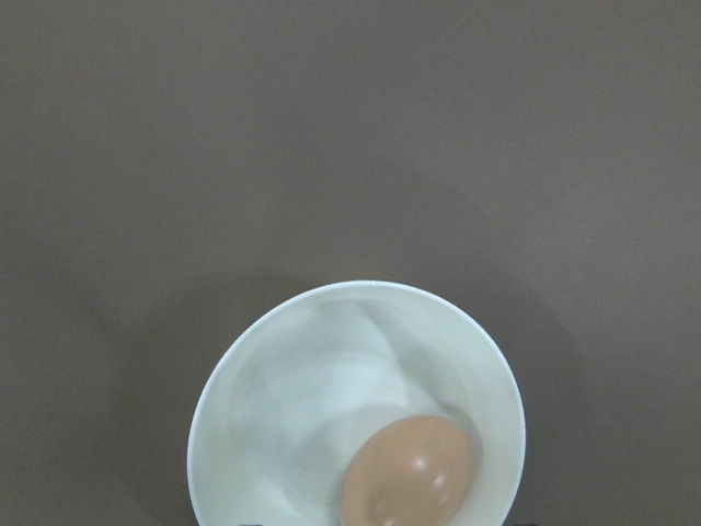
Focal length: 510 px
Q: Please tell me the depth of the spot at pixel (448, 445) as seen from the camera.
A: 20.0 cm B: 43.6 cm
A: A
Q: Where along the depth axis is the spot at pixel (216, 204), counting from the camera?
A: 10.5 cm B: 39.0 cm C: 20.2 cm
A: C
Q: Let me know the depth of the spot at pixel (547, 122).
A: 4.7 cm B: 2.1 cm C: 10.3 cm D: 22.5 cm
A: D
